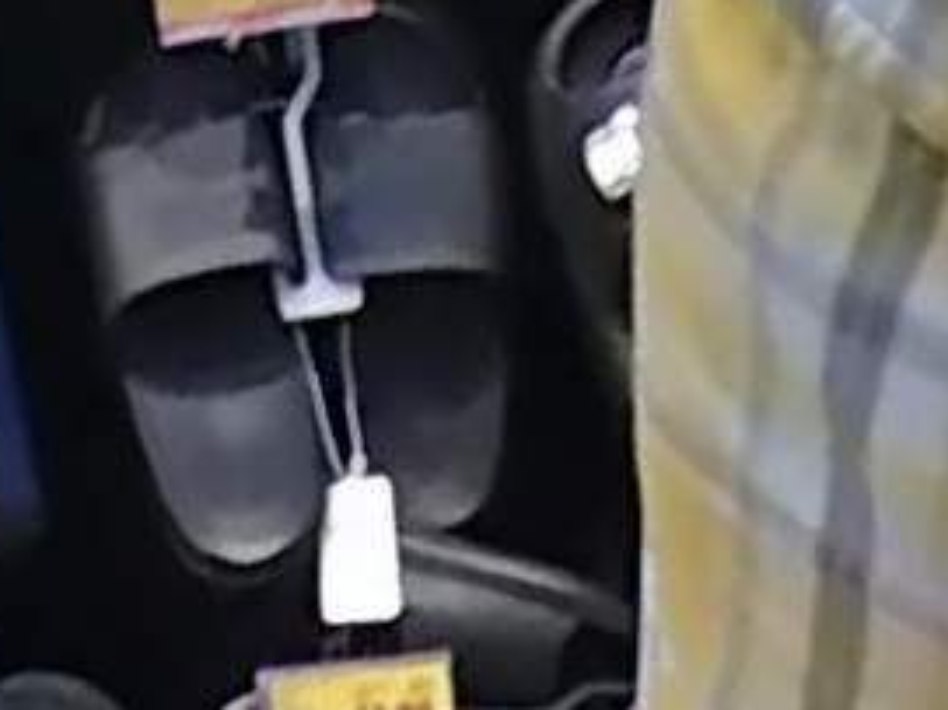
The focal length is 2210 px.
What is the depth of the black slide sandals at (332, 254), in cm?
114.3
